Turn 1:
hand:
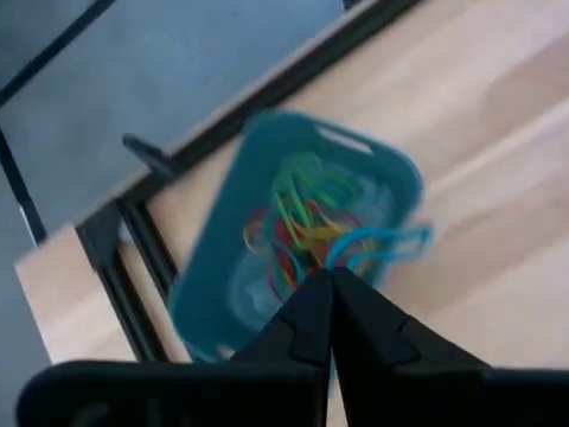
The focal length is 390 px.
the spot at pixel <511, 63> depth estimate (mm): 330
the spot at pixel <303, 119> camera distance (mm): 296
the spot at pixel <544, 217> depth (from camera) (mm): 311
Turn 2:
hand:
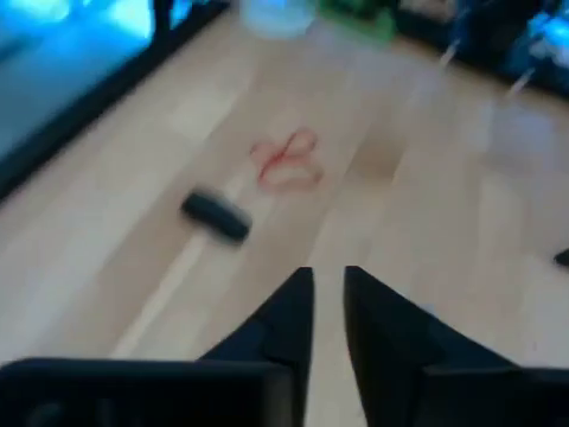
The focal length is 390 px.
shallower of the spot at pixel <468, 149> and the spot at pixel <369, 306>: spot at pixel <369, 306>
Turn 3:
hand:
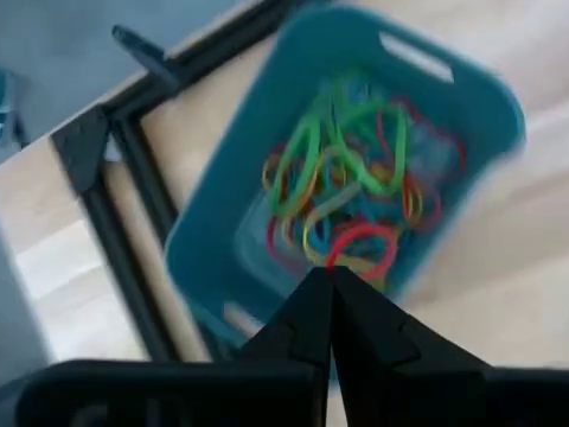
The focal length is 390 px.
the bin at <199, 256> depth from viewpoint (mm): 273
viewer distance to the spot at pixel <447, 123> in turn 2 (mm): 471
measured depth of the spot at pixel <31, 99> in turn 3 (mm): 1289
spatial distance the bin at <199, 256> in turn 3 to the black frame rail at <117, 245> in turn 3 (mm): 100
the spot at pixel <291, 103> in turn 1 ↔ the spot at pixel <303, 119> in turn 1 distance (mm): 90
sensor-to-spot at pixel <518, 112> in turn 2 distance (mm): 515
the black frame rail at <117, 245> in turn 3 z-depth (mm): 328
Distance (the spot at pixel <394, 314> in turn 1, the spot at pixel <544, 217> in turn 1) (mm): 304
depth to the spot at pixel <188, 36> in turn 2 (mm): 474
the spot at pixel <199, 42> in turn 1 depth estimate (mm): 1271
